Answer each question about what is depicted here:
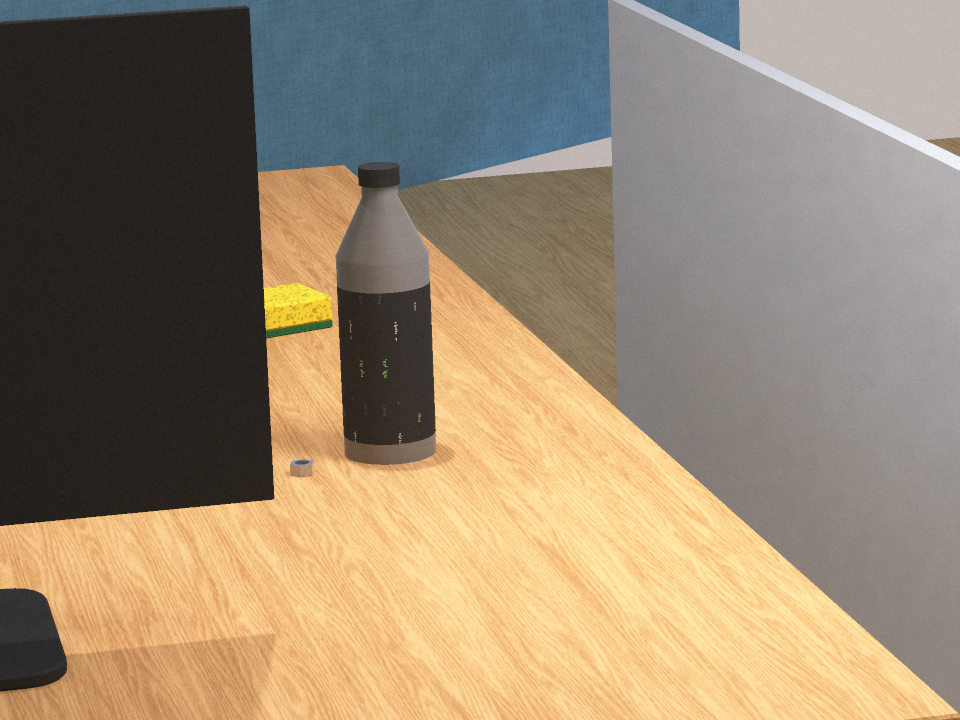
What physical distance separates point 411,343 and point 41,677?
0.51 meters

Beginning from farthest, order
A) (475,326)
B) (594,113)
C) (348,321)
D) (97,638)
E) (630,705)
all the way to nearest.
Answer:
(594,113) → (475,326) → (348,321) → (97,638) → (630,705)

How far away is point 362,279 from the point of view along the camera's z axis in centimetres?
243.8

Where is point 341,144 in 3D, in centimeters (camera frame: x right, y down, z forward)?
(-28.9, -44.9, 708.7)

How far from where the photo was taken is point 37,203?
6.712 ft

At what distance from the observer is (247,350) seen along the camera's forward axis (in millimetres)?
2097

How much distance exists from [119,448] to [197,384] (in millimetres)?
62

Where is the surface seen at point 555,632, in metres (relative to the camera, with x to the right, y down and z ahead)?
(0.047, 0.168, 2.101)

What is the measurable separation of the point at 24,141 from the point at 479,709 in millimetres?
435

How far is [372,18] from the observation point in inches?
279.56

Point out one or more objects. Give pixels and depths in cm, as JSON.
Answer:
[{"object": "nut", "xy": [302, 468], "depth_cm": 244.5}]

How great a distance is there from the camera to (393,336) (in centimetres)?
244.7

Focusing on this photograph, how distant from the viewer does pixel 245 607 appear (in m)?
2.17

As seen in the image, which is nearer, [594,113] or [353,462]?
[353,462]

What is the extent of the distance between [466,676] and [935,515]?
84.9 cm

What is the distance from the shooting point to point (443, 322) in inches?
113.39

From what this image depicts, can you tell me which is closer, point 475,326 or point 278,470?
point 278,470

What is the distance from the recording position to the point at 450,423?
2572 mm
